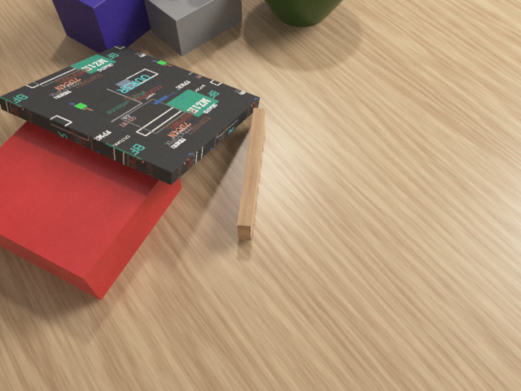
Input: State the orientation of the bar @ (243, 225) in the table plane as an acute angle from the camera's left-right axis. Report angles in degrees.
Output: 84
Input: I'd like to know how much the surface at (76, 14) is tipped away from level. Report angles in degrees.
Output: 90
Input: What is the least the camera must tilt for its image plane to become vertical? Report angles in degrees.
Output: 57
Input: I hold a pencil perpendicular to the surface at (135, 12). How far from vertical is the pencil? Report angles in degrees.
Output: 90
